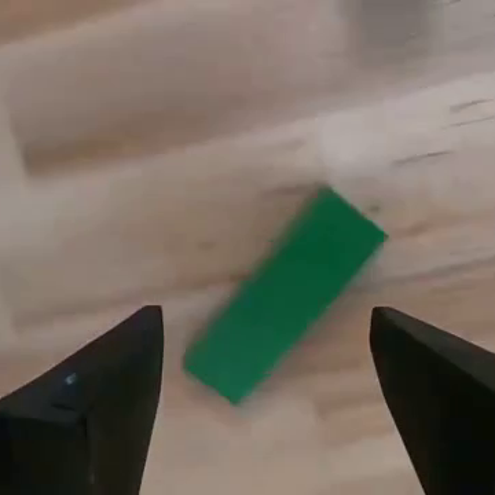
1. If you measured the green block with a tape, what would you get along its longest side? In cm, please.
8
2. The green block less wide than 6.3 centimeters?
Yes
